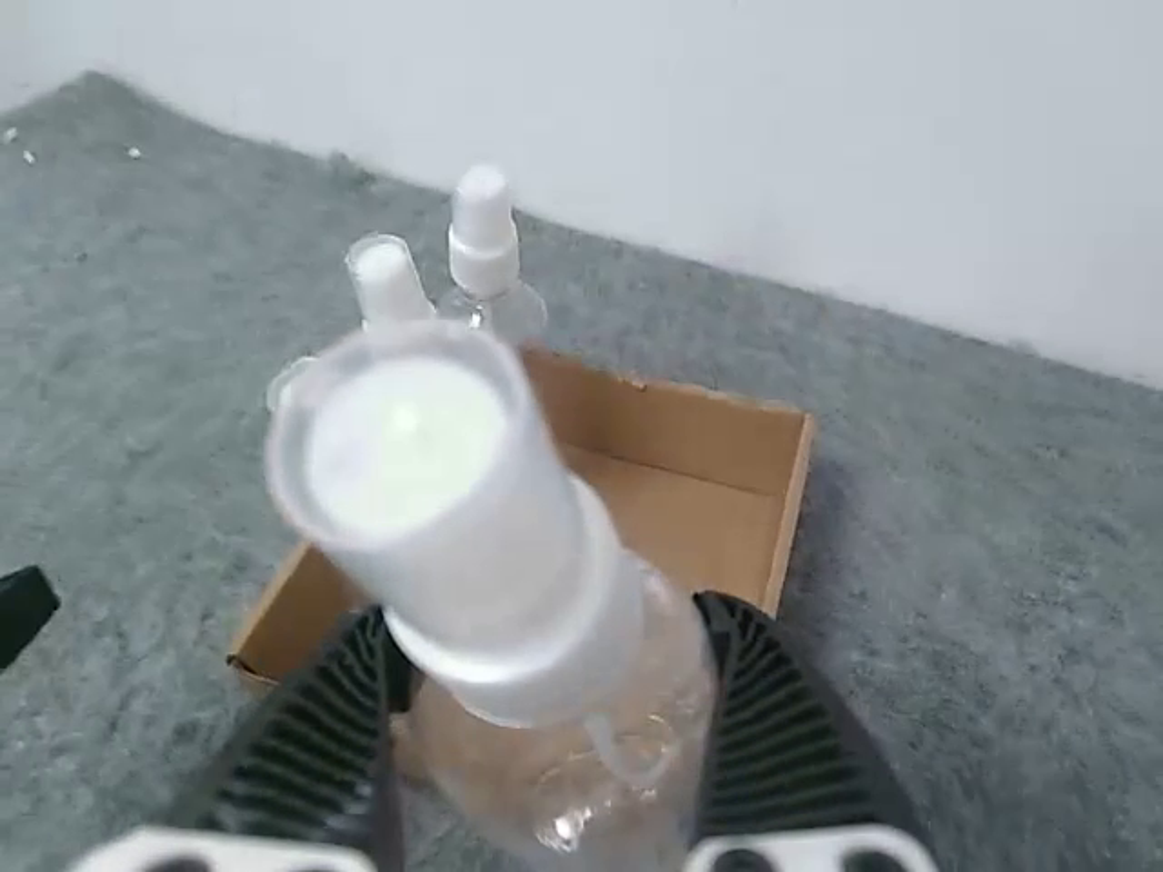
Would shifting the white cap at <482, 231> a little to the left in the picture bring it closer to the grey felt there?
no
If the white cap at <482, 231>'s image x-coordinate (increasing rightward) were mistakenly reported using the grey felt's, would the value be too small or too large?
too large
